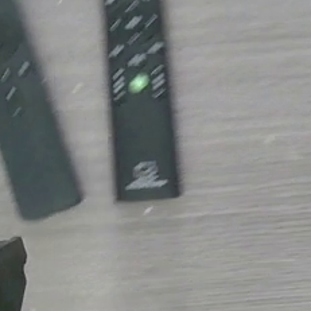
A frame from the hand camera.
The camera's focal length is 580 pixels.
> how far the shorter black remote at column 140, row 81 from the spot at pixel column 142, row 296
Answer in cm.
They're about 13.1 centimeters apart.
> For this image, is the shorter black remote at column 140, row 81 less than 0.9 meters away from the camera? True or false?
true
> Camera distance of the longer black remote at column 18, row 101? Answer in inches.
Roughly 14.5 inches from the viewpoint.
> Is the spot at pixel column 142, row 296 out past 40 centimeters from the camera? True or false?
false
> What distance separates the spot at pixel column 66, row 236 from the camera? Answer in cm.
35.8 centimeters.
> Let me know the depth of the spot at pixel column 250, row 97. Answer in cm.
It's about 36.9 centimeters away.
